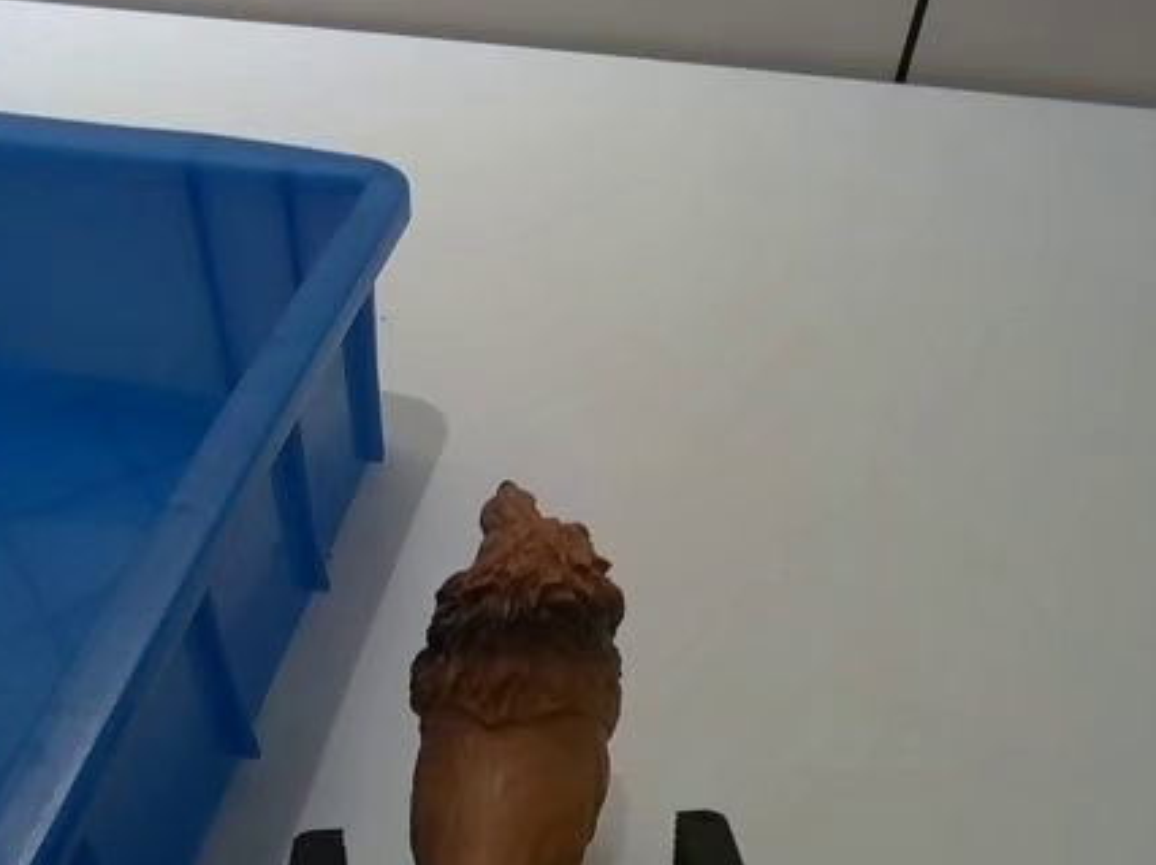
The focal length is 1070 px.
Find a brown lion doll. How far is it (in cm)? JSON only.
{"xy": [506, 752], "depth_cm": 16.1}
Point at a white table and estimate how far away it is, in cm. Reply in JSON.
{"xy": [975, 478], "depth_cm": 29.1}
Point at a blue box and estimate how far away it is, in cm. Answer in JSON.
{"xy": [28, 139], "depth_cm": 25.9}
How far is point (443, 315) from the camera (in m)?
0.339
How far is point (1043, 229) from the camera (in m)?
0.370
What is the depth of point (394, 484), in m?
0.287
